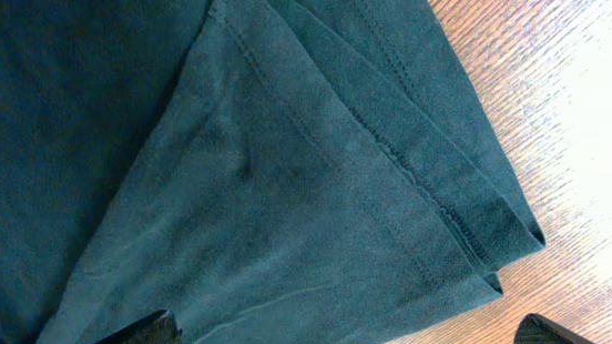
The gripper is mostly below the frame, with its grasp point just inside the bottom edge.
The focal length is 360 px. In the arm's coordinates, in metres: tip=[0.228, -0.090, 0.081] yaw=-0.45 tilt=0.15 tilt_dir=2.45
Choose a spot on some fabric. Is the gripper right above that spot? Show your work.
Fabric: pixel (317, 222)
Spot straight below the gripper: (375, 197)
Error right in the image ≈ -0.030 m
Error up in the image ≈ -0.016 m
Image right, in the arm's axes = (cos(yaw), sin(yaw)) = (cos(-0.45), sin(-0.45)) = (0.900, -0.435)
Image up, in the arm's axes = (-sin(yaw), cos(yaw)) = (0.435, 0.900)
Move = error right · image right + error up · image up = -0.030 · (0.900, -0.435) + (-0.016) · (0.435, 0.900) = (-0.034, -0.001) m
Goal = tip + move = (0.228, -0.090) + (-0.034, -0.001) = (0.194, -0.091) m
Distance to move = √((-0.034)² + (-0.001)²) = 0.034 m
Lined up (within 0.02 m)? 0.034 ≥ 0.02, so no
